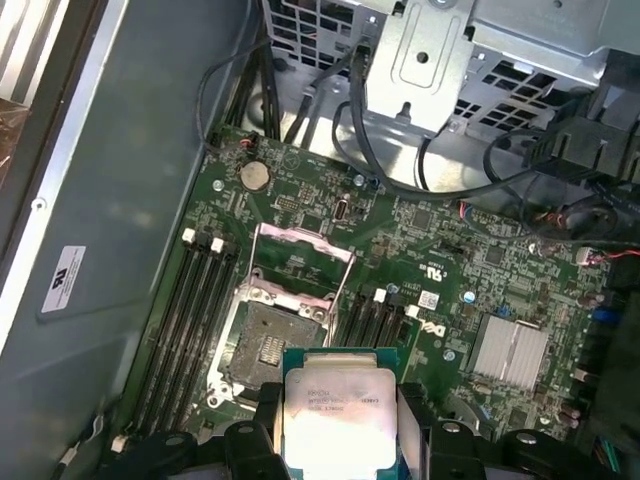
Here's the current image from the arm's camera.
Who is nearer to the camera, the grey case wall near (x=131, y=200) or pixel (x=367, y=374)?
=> Pixel (x=367, y=374).
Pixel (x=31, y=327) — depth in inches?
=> Approximately 6.3 in.
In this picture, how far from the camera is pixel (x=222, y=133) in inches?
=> Approximately 11.2 in.
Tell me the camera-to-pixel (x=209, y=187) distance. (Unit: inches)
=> Approximately 11.2 in.
